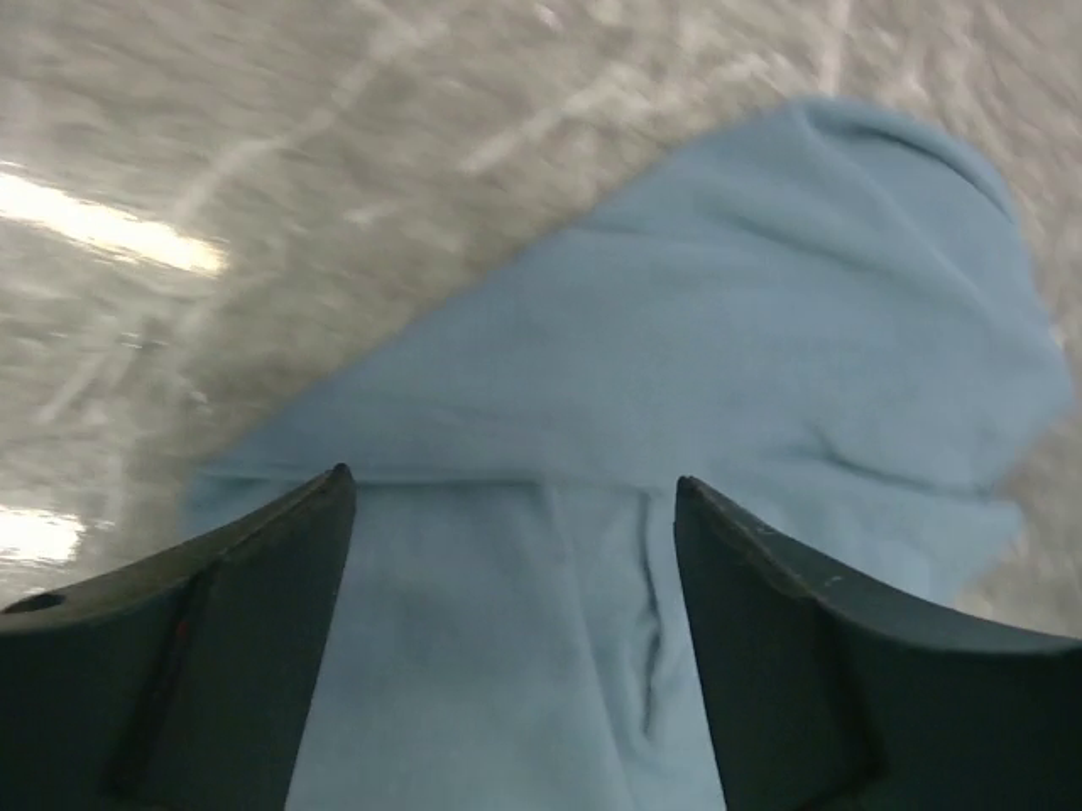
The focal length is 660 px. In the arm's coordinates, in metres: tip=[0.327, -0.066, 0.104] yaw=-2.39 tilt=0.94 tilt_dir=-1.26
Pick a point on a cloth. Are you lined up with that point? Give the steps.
Cloth: at (798, 320)
Going straight down, the gripper lands at: (391, 446)
Gap right in the picture ≈ 0.164 m
Gap up in the picture ≈ 0.048 m
Picture right, in the arm's axes = (cos(yaw), sin(yaw)) = (cos(-2.39), sin(-2.39)) = (-0.731, -0.683)
Picture up, in the arm's axes = (-sin(yaw), cos(yaw)) = (0.683, -0.731)
Move = gap right × picture right + gap up × picture up = 0.164 × (-0.731, -0.683) + 0.048 × (0.683, -0.731) = (-0.087, -0.147) m
Goal = tip + move = (0.327, -0.066) + (-0.087, -0.147) = (0.240, -0.213) m
Length of the move = √((-0.087)² + (-0.147)²) = 0.171 m
Lined up (within 0.02 m)? 0.171 ≥ 0.02, so no
